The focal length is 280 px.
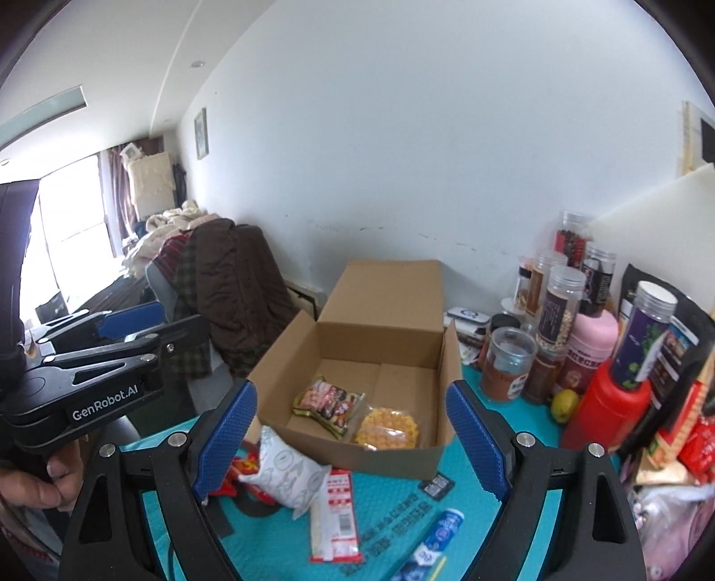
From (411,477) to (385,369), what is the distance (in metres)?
0.225

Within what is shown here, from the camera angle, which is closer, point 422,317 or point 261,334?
point 422,317

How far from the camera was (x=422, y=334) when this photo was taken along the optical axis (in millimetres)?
459

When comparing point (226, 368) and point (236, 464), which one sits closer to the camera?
point (236, 464)

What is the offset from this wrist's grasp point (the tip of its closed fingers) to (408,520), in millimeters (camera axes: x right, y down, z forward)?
(65, 218, 118)

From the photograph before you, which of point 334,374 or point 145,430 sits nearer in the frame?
point 334,374

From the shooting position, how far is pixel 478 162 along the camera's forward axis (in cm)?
46.2

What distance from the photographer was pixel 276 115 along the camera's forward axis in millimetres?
857

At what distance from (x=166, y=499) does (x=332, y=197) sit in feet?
2.842

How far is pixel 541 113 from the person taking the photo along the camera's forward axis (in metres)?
0.318

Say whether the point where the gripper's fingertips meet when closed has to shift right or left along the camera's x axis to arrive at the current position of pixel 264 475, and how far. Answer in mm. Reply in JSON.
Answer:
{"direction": "left", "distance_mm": 99}

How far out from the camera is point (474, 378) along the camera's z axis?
1.499ft

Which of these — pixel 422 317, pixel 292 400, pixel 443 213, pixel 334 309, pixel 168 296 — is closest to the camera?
pixel 292 400

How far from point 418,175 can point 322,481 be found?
623 mm

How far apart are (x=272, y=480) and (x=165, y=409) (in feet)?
3.204

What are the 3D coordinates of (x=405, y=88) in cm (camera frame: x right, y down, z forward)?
(12.4, -51.0, 49.0)

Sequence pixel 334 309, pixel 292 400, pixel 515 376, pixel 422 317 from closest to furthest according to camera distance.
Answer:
pixel 515 376 → pixel 292 400 → pixel 422 317 → pixel 334 309

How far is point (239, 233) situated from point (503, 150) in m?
0.844

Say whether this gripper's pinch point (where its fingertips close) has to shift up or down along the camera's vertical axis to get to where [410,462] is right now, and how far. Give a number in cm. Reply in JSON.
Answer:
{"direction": "down", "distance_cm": 14.3}

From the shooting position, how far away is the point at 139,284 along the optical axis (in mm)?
915

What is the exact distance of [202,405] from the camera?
748 mm

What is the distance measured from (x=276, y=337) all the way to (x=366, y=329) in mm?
575

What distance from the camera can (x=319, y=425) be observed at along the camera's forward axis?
38.8 cm

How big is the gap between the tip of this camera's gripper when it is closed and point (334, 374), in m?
0.378

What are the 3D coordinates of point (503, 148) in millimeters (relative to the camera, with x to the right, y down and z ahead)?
(292, -303, 411)

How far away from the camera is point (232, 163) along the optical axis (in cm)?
127.1

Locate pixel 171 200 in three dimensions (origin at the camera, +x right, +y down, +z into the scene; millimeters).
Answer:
(-1890, -1093, 2268)
